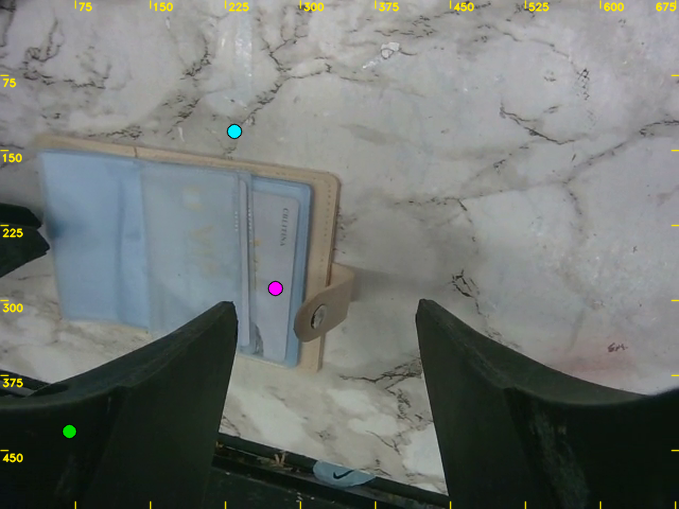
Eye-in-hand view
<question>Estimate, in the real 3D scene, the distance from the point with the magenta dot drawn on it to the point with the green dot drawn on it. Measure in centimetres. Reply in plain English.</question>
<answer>Somewhere around 14 centimetres.</answer>
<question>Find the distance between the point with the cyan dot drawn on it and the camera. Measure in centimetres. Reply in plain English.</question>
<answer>19 centimetres.</answer>
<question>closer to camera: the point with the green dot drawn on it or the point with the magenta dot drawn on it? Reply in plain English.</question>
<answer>Looks like the point with the green dot drawn on it.</answer>
